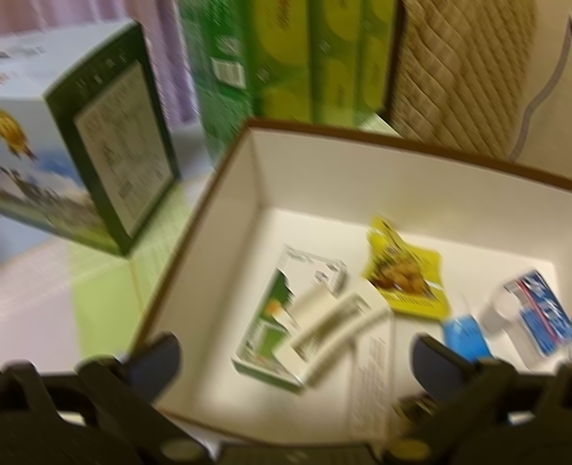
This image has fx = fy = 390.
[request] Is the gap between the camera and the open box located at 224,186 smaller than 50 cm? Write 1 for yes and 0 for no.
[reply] 1
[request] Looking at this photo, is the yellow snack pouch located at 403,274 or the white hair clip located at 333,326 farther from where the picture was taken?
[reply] Looks like the yellow snack pouch.
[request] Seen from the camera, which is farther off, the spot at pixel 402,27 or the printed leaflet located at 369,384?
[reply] The spot at pixel 402,27 is further away.
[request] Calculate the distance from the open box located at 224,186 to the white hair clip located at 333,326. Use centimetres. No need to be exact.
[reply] Roughly 13 cm in a straight line.
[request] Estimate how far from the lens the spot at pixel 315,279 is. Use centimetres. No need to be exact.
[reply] Its depth is about 32 cm.
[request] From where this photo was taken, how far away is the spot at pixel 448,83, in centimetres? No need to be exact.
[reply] The depth is 57 cm.
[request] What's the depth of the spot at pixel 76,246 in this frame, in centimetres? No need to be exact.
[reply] Around 39 cm.
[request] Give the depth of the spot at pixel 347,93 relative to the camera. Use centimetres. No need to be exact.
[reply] I'd estimate 43 cm.
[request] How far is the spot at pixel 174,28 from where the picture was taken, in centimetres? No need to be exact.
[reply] 107 cm from the camera.
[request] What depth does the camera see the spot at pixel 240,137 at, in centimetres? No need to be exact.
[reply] Looks like 31 cm.
